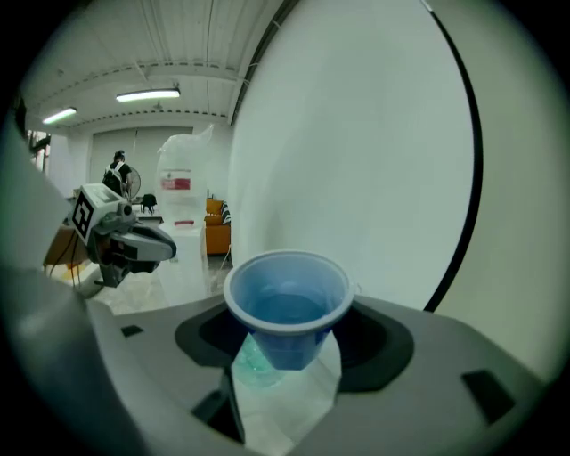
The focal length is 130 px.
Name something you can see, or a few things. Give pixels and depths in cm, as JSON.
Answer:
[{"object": "small blue plastic cup", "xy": [286, 301], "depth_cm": 11.6}]

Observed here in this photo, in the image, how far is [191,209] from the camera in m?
0.637

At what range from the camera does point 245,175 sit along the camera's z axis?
894mm

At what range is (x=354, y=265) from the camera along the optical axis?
0.163 m

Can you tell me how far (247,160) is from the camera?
0.862m

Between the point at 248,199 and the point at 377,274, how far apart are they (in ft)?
2.413

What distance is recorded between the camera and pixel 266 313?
11.2cm

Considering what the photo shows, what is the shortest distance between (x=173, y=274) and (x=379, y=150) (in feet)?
3.255

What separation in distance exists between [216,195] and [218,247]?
2325 millimetres

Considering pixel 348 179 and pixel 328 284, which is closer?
pixel 328 284

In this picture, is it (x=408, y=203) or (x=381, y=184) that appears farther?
(x=381, y=184)

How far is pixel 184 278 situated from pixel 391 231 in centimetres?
94.9

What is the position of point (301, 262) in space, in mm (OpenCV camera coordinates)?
(12, 32, 111)

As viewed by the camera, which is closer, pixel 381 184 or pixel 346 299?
pixel 346 299

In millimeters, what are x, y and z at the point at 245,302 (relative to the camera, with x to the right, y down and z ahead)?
(-35, 65, 100)

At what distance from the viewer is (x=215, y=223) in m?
1.698

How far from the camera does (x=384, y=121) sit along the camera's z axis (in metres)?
0.116

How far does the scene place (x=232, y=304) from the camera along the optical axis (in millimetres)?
70
